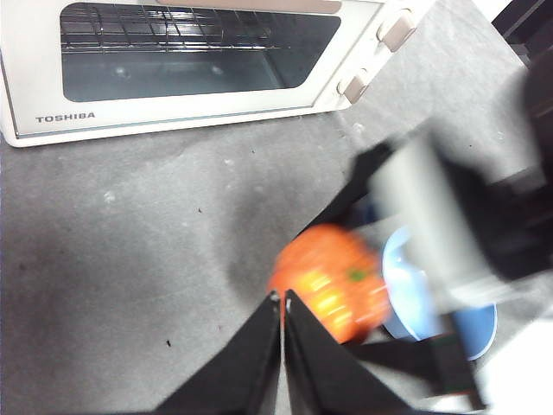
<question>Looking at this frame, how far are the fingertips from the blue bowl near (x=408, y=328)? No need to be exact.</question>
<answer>0.26 m</answer>
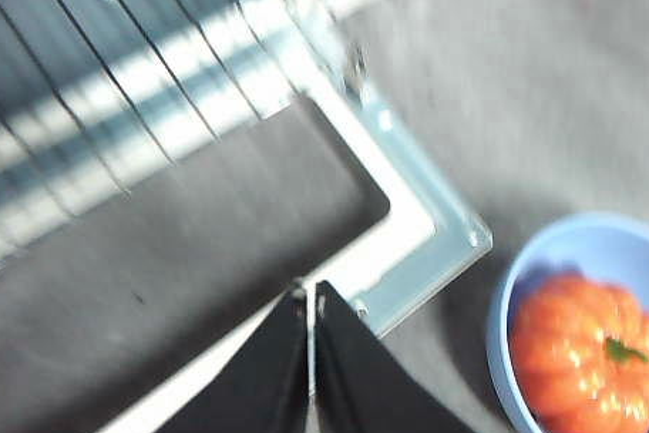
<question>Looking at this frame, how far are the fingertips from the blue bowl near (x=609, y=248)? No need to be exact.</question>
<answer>0.30 m</answer>
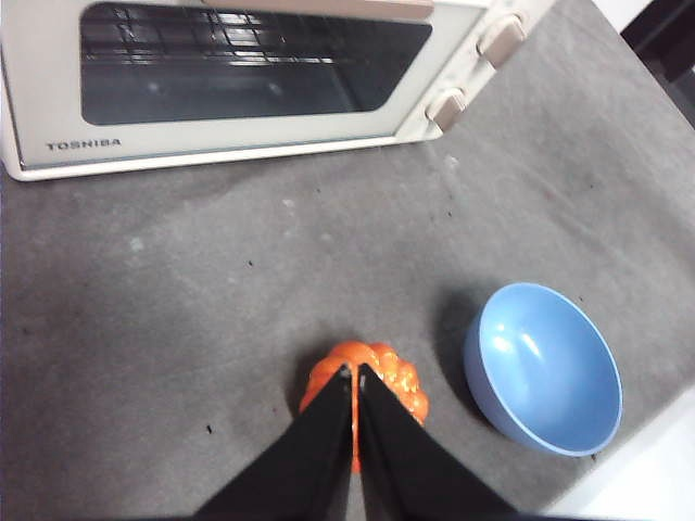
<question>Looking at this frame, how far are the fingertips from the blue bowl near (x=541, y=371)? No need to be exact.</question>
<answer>0.37 m</answer>
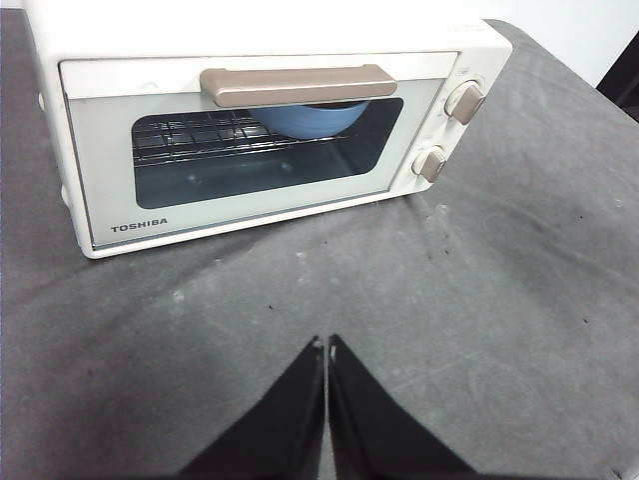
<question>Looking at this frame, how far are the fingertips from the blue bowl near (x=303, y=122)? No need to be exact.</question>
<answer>0.28 m</answer>
